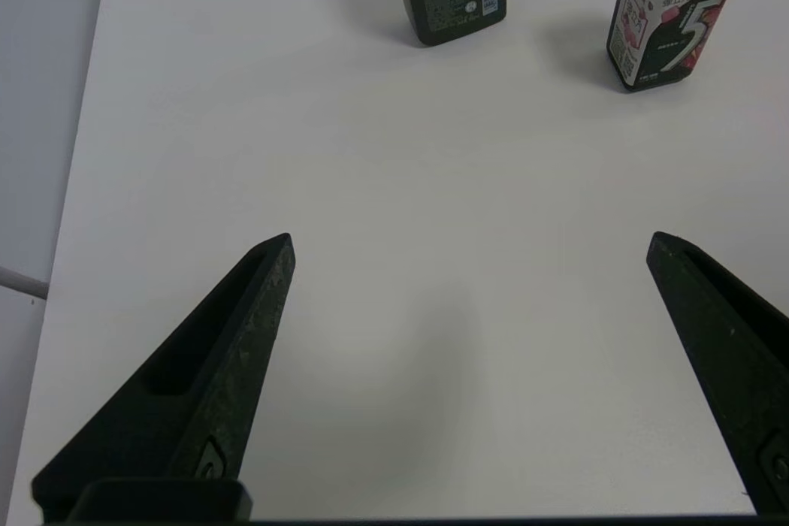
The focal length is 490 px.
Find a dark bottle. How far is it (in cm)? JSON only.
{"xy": [663, 17], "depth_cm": 23.7}
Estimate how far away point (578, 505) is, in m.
0.213
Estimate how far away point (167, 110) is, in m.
0.343
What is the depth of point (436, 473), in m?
0.227
